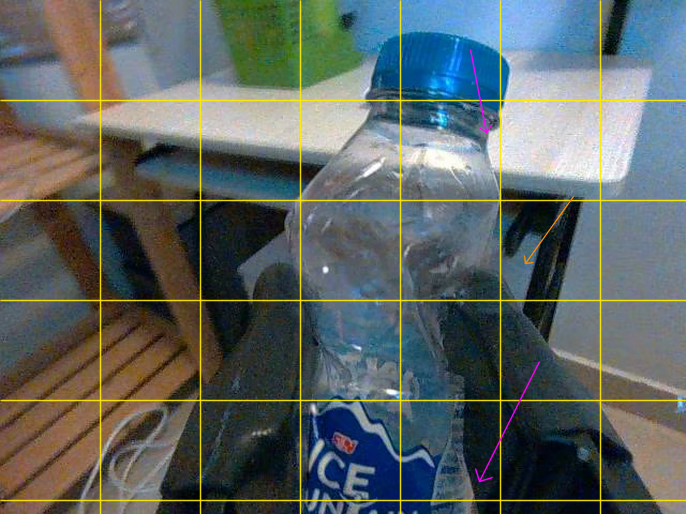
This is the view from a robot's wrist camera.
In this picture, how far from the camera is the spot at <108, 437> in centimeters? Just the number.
84.4
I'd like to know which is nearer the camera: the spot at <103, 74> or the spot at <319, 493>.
spot at <319, 493>
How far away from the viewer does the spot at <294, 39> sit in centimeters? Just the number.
58.6
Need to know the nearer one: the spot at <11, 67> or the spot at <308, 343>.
spot at <308, 343>
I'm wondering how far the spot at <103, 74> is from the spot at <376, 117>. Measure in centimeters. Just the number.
71.2
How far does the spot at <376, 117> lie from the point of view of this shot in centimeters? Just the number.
8.5
